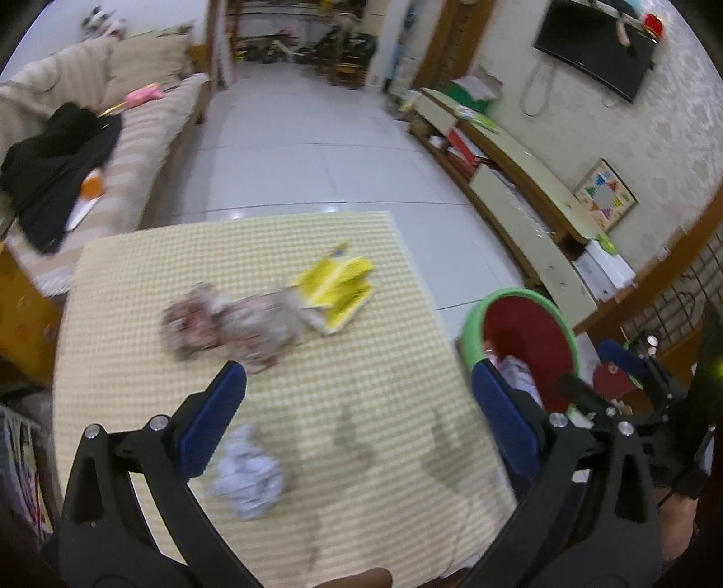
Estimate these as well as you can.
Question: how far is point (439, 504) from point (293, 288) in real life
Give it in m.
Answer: 0.290 metres

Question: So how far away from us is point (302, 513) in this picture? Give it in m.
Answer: 0.197 metres

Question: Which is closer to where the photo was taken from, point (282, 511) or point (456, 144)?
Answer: point (282, 511)

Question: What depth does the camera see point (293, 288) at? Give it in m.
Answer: 0.289 metres

